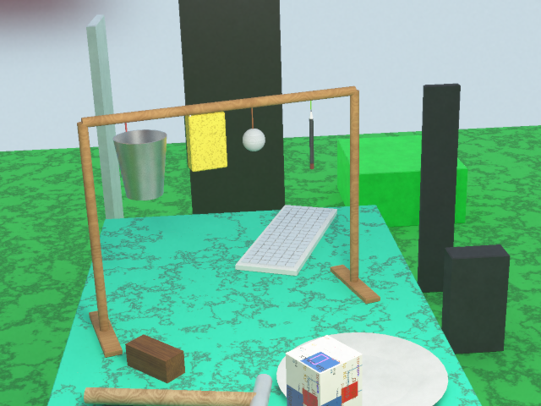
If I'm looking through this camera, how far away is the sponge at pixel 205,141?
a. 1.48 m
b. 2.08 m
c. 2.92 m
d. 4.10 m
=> a. 1.48 m
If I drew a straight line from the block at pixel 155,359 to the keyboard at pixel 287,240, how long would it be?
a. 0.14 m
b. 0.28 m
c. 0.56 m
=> c. 0.56 m
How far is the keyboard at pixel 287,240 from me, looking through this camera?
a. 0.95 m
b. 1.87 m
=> b. 1.87 m
